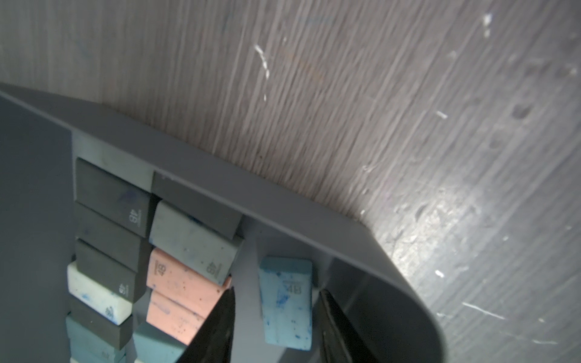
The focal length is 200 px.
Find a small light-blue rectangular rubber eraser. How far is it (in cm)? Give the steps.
Location: (285, 275)
Endpoints: (284, 346), (285, 257)
Size in the image = sqrt((285 - 284)^2 + (346 - 257)^2) = 89 px
Real size ≈ 4.4 cm
Distance from the camera = focal length * real size / size in the image = 200 * 4.4 / 89 = 9.9 cm
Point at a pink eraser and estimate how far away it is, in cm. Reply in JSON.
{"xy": [172, 279], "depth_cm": 11.2}
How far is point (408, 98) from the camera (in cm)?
7.4
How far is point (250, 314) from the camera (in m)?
0.12
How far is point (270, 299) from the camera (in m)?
0.10
